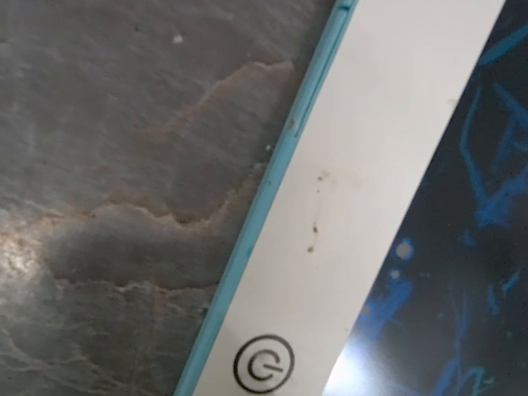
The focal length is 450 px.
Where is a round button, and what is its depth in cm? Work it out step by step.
Pixel: (266, 359)
Edges: (234, 364), (293, 364)
Span in pixels = 293 - 234 = 59 px
Actual span ~ 1.2 cm
Distance from the camera = focal length * actual span / span in pixels = 450 * 1.2 / 59 = 9.2 cm
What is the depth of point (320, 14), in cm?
8.2
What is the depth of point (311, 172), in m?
0.085
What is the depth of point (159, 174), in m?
0.083
